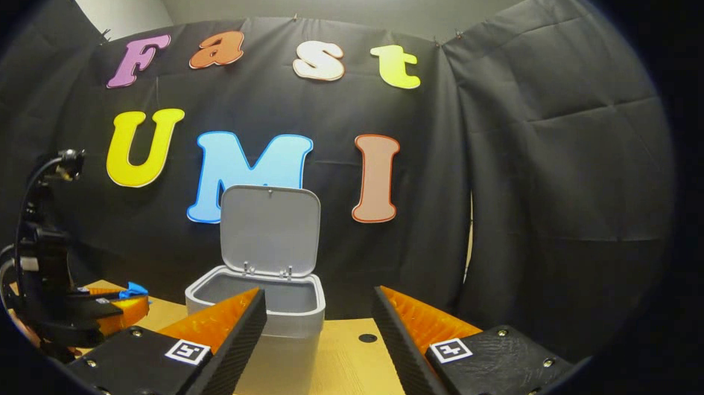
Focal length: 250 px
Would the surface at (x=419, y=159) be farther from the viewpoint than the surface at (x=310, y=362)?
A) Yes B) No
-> A
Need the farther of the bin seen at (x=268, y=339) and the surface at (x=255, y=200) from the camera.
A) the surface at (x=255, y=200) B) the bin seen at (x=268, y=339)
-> A
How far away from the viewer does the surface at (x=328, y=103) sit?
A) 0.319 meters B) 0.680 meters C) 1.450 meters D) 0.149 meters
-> B
